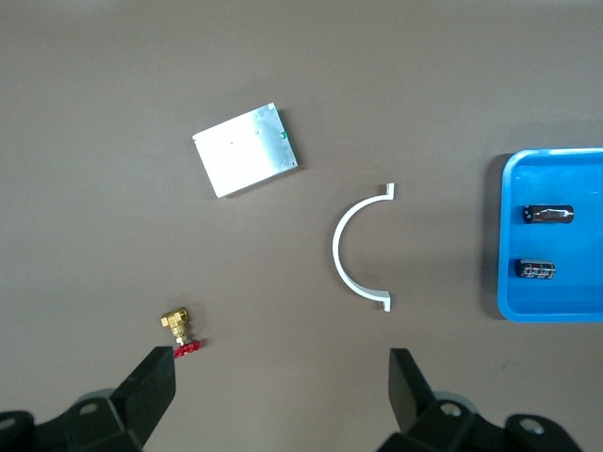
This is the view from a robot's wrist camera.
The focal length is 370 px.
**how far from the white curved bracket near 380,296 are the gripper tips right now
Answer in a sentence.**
The distance from the fingertips to the white curved bracket near 380,296 is 42.9 centimeters.

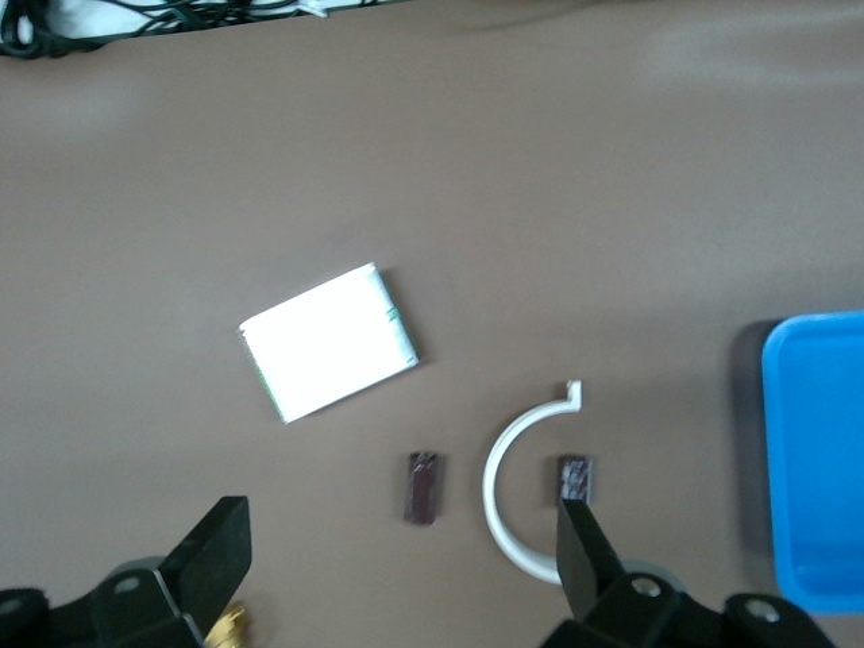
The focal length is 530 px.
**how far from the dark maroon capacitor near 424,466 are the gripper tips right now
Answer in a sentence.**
The distance from the fingertips to the dark maroon capacitor near 424,466 is 32.1 centimeters.

